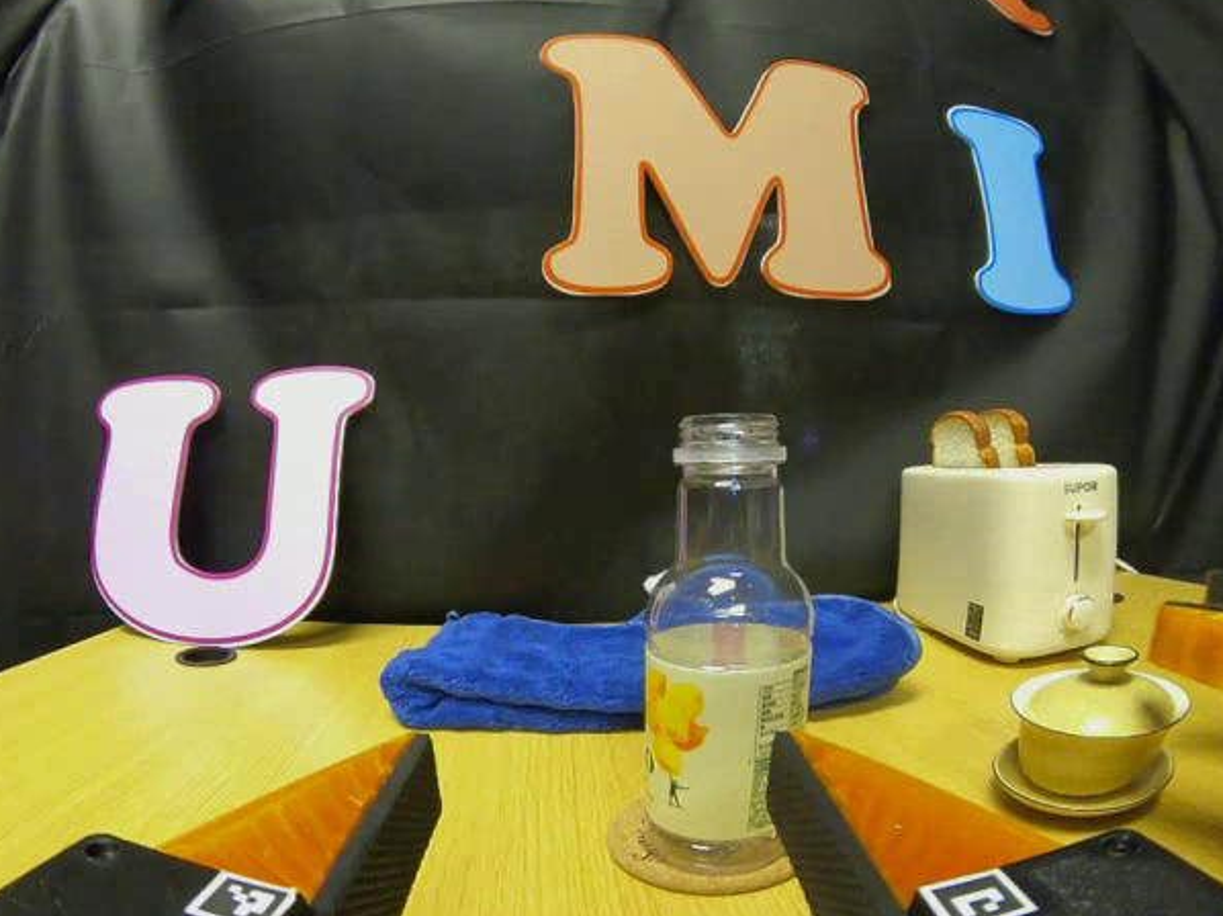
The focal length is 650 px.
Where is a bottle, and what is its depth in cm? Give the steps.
Location: (731, 622)
Endpoints: (646, 643), (810, 644)
Span in the image = √((810 - 646)² + (644 - 643)²) = 164 px
Actual span ≈ 5.4 cm
Depth = focal length · actual span / span in the image = 650 · 5.4 / 164 = 21.4 cm
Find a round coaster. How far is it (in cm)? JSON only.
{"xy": [630, 851], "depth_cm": 21.9}
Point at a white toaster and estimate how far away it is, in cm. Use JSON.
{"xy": [1003, 524], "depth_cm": 40.9}
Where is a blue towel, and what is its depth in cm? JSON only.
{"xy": [512, 673], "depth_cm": 37.3}
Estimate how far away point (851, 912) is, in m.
0.075
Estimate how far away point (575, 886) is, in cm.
19.9
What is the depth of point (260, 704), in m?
0.362
